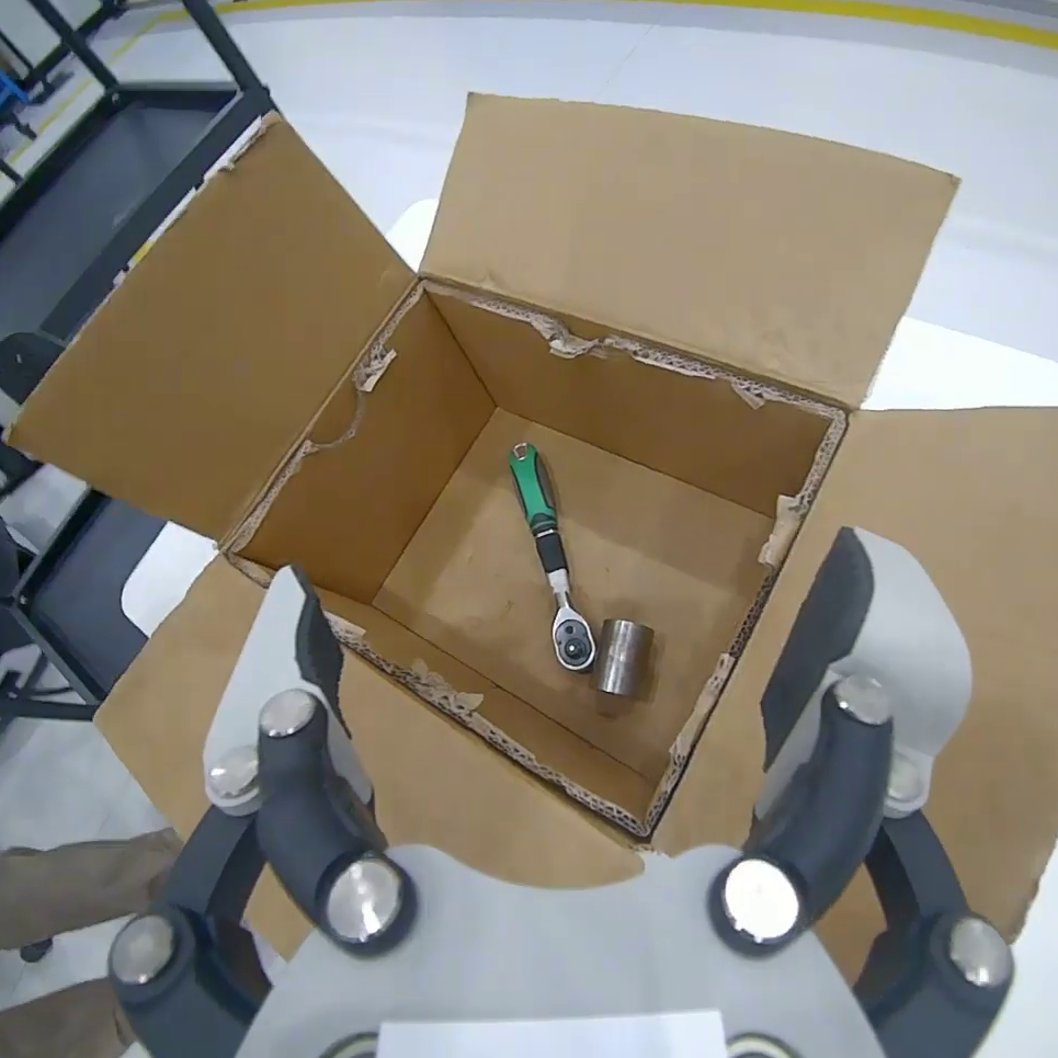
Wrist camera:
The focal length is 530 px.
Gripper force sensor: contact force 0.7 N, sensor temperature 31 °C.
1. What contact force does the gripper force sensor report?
0.7 N
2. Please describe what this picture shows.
A two-fingered gripper is held above an open cardboard box containing a green-handled ratchet and a metal cylinder, with a dark cart standing nearby.
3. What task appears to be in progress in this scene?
The gripper appears to be positioned to pick items from, or place items into, an open box.
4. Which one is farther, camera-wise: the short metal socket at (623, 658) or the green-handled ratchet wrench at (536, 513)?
green-handled ratchet wrench
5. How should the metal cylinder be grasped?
It should be gripped firmly across its curved sides, as its smooth surface may slip or roll.
